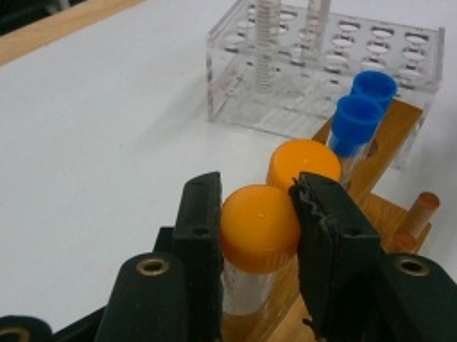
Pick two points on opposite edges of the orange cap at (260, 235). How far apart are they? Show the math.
Actual span: about 2.1 cm
Edge pixels: (260, 185), (260, 273)
Span in pixels = 273 - 185 = 88 px
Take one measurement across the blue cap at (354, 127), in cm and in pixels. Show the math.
Actual span: about 1.5 cm
Edge pixels: (333, 117), (371, 136)
Span in pixels = sqrt((371 - 333)^2 + (136 - 117)^2) = 42 px
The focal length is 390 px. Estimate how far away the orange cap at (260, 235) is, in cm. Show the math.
Distance = focal length * actual span / span in pixels = 390 * 2.1 / 88 = 9.3 cm
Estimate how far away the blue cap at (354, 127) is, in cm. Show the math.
Distance = focal length * actual span / span in pixels = 390 * 1.5 / 42 = 13.9 cm
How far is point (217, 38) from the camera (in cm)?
27.3
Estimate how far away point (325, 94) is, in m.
0.267
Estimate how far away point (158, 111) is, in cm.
33.3
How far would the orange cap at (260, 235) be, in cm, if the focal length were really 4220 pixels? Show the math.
Distance = focal length * actual span / span in pixels = 4220 * 2.1 / 88 = 100.7 cm
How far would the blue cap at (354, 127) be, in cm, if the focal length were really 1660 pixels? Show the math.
Distance = focal length * actual span / span in pixels = 1660 * 1.5 / 42 = 59.3 cm
